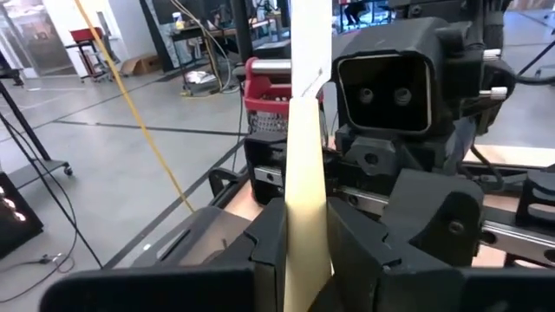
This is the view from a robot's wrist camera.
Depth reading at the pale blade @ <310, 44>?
14.9 centimetres
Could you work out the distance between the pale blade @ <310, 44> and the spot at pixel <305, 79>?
1.9 centimetres
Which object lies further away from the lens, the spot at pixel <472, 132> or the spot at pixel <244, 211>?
the spot at pixel <244, 211>
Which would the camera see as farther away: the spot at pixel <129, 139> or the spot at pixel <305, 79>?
the spot at pixel <129, 139>
